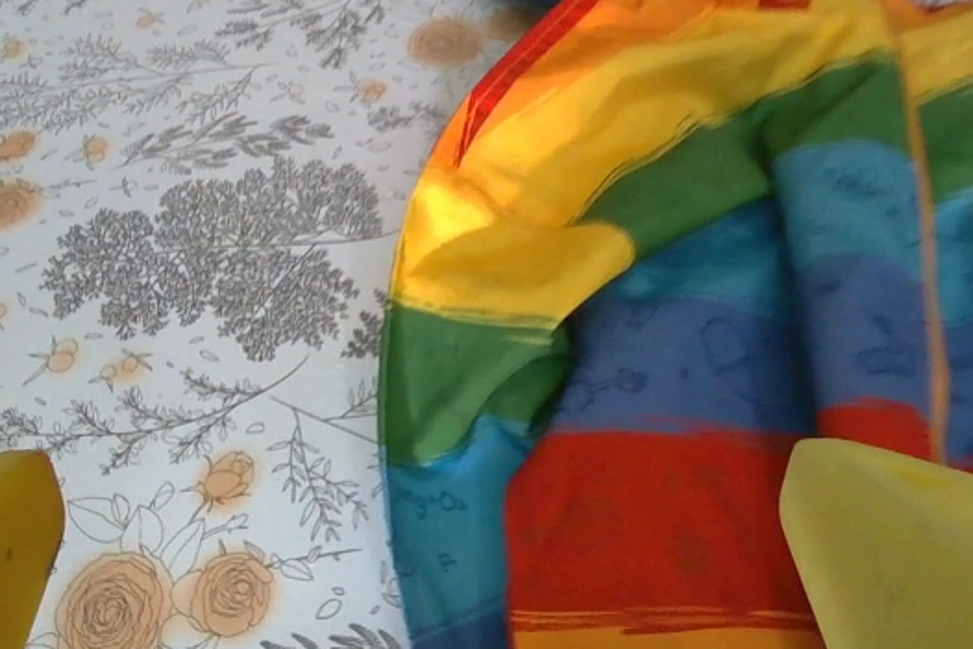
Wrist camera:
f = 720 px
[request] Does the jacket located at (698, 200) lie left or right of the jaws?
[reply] right
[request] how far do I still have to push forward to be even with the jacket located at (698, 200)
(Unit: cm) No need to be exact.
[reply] around 19 cm
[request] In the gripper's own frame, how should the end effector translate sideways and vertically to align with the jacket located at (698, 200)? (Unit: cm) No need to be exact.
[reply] 11 cm to the right, then 4 cm down
